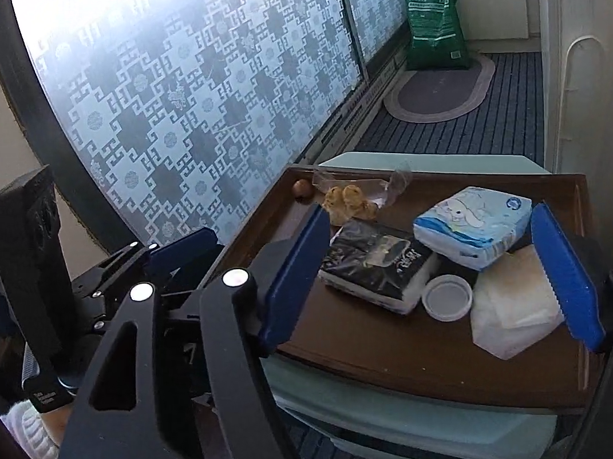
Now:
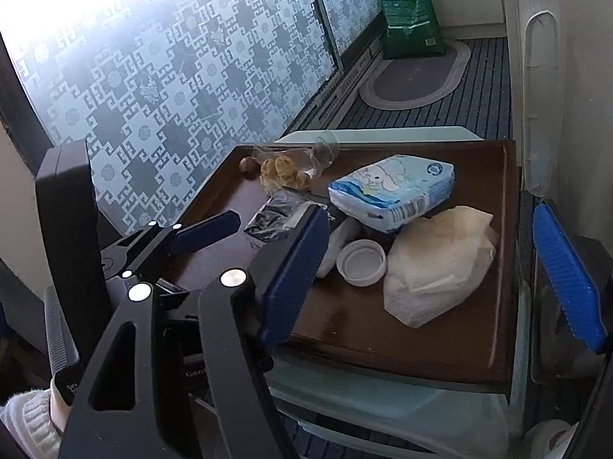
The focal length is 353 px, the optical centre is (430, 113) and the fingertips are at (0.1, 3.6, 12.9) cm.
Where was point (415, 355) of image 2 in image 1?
[506, 385]
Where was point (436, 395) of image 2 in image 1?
[521, 421]
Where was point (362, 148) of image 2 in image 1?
[433, 178]
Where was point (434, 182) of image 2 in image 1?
[517, 218]
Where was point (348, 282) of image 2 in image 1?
[434, 318]
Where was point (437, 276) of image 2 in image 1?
[530, 311]
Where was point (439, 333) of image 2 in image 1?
[529, 362]
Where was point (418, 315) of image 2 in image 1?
[510, 347]
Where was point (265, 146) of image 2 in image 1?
[325, 171]
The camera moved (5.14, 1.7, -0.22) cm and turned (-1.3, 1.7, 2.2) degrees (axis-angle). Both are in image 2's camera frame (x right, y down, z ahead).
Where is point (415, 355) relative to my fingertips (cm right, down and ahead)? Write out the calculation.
In image 1: (506, 385)
Lens distortion: too large to triangulate
Depth by eye: about 15.1 cm
Right of the camera: about -0.7 cm
Down from the camera: about 12.6 cm
From the fingertips = (right, down, depth) - fingertips = (-0.7, 12.6, 15.1) - (0.1, 3.6, 12.9) = (-0.8, 9.0, 2.2) cm
Would closing now pinch that exact spot? no
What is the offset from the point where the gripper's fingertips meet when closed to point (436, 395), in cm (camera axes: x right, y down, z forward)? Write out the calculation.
In image 1: (521, 421)
Lens distortion: too large to triangulate
Depth by eye: about 14.0 cm
Right of the camera: about 0.3 cm
Down from the camera: about 14.8 cm
From the fingertips = (right, down, depth) - fingertips = (0.3, 14.8, 14.0) - (0.1, 3.6, 12.9) = (0.2, 11.2, 1.1) cm
Would closing now pinch that exact spot? no
